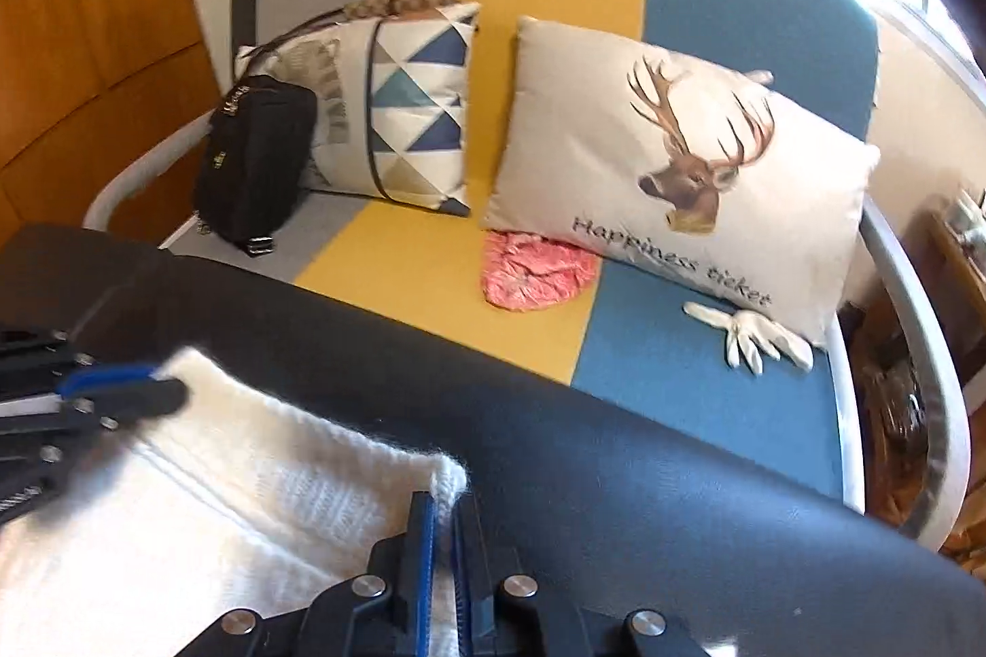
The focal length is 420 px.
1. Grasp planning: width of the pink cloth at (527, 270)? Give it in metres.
Approximately 0.137 metres
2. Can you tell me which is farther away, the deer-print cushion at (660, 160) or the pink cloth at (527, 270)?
The pink cloth
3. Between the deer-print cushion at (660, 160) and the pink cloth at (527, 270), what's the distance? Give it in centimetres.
Approximately 21.3 centimetres
